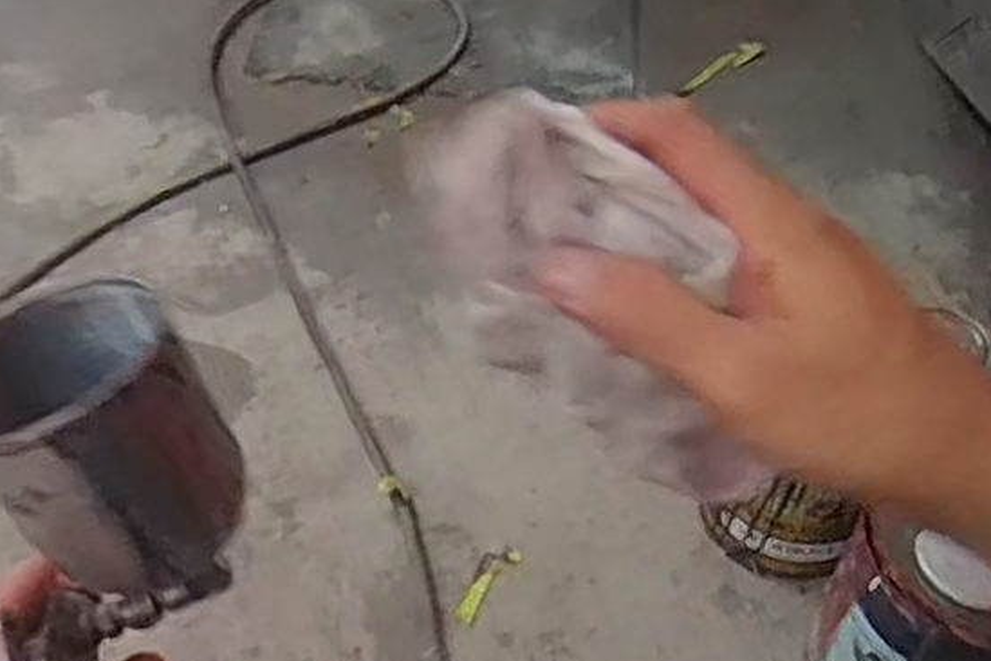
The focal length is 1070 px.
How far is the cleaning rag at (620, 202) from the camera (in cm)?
31.7
